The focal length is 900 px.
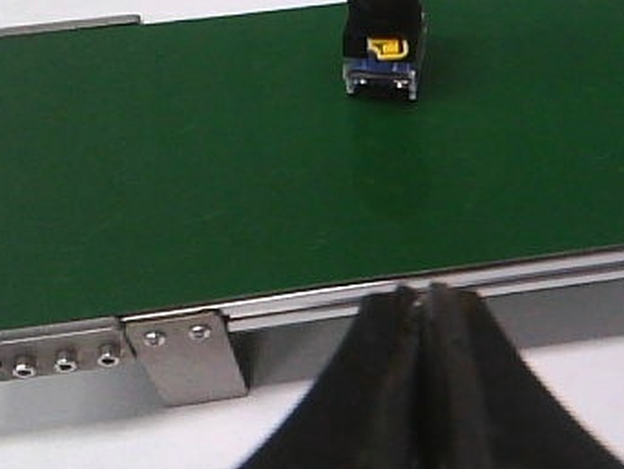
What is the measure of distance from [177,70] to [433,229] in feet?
0.453

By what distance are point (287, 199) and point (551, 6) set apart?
0.509 feet

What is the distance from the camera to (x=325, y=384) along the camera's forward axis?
90 millimetres

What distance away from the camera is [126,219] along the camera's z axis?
0.350 m

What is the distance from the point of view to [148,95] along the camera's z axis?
0.386 metres

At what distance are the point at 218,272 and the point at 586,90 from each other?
0.167 metres

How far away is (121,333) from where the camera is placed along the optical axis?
1.077 ft

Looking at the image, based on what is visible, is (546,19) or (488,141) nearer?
(488,141)

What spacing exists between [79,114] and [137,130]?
0.027m

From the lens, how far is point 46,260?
0.343 metres

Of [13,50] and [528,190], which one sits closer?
[528,190]

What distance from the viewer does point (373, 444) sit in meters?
0.078

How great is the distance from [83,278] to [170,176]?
0.052m

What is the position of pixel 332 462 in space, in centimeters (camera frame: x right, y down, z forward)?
(0.2, 1.8, 7.6)

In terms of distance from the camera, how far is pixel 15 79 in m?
0.399

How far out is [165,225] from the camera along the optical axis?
1.138 feet

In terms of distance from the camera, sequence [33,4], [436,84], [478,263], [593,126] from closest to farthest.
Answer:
[478,263] < [593,126] < [436,84] < [33,4]

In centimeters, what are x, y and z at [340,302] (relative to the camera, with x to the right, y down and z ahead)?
(1.0, 2.4, 32.9)

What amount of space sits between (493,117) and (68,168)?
170mm

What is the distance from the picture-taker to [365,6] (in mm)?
329

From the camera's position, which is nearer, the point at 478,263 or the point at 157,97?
the point at 478,263

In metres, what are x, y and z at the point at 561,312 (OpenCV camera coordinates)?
(0.108, 0.034, 0.385)

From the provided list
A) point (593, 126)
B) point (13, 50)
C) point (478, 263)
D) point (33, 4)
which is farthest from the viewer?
point (33, 4)
